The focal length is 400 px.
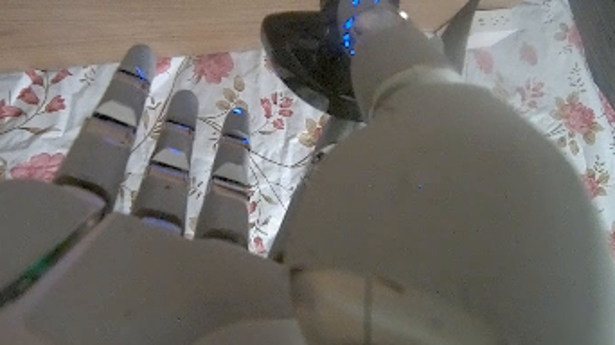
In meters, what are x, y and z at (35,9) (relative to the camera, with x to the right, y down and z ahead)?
(-0.267, -0.148, 0.365)

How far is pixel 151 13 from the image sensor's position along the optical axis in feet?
1.429

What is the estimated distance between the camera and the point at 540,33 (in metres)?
0.856

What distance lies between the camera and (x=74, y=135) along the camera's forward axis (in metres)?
0.472

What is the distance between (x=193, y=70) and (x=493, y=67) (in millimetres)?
609

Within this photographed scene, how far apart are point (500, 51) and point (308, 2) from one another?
50.5cm

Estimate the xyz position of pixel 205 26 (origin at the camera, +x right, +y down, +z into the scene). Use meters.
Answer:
(-0.132, -0.175, 0.500)

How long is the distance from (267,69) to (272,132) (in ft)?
0.320

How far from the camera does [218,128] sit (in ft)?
1.800

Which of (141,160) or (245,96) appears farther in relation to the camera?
(245,96)

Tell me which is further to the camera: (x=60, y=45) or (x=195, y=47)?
(x=195, y=47)

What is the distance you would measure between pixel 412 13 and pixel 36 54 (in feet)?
1.851

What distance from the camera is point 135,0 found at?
15.91 inches

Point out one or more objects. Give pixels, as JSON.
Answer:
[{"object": "nozzle", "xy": [319, 47]}]

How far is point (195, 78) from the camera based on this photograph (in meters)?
0.559

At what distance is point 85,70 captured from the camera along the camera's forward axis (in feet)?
1.616

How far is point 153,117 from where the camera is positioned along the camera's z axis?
524mm
